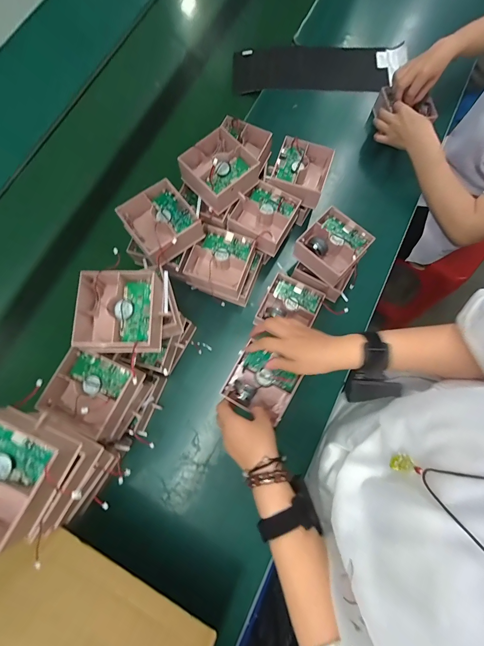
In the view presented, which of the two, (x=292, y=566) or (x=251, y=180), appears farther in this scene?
(x=251, y=180)

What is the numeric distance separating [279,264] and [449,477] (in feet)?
1.49

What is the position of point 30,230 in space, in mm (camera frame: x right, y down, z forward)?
(-588, -256, 815)

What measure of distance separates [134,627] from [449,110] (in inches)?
62.84

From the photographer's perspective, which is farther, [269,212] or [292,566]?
[269,212]

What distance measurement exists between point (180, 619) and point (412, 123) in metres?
0.89

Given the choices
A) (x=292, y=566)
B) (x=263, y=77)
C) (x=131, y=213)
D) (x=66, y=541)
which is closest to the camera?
(x=292, y=566)

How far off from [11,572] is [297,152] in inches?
29.56

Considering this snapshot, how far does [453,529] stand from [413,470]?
2.60 inches

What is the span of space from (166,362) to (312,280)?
30.5 cm

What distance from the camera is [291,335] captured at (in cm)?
42.0

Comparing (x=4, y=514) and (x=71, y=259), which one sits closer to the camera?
(x=4, y=514)

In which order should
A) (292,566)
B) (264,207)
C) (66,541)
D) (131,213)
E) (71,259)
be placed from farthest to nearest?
(71,259) → (264,207) → (131,213) → (66,541) → (292,566)

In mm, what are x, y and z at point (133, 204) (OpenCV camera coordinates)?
(-178, -194, 480)

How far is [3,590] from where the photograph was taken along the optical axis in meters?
0.33

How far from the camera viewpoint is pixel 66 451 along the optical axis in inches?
12.53

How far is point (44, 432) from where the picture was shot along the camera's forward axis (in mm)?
323

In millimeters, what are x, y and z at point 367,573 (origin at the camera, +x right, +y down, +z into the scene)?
(100, 200, 234)

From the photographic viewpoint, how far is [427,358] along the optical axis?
37.0 centimetres

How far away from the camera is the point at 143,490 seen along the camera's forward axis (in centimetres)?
50.7

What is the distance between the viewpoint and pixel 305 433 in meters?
0.60

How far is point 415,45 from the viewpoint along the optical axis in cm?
107.2

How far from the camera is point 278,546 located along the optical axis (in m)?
0.33
